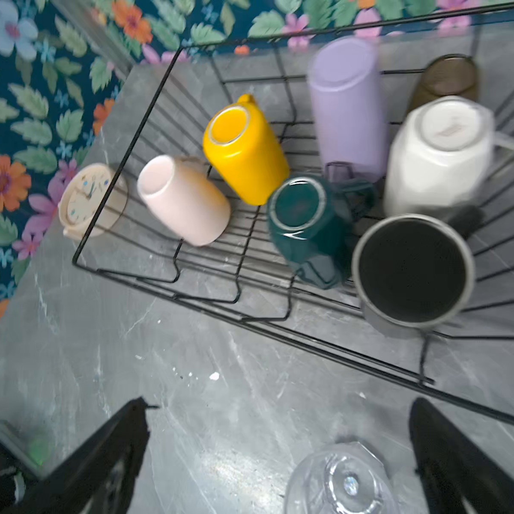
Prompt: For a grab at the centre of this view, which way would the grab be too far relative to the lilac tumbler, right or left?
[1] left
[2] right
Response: 1

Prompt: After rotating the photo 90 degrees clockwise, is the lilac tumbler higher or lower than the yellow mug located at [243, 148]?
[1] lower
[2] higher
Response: 1

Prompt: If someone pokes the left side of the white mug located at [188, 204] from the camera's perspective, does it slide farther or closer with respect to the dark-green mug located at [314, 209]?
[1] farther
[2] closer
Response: 2

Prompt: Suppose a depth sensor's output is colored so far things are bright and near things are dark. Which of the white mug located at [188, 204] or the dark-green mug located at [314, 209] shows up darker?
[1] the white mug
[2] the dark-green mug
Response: 2

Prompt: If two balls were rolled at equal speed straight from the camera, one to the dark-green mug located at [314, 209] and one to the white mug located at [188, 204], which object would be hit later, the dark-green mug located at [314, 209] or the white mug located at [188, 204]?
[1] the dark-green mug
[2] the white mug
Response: 2

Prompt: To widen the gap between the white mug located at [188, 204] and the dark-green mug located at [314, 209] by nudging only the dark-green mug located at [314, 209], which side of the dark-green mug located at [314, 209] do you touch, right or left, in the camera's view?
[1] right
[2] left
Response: 2

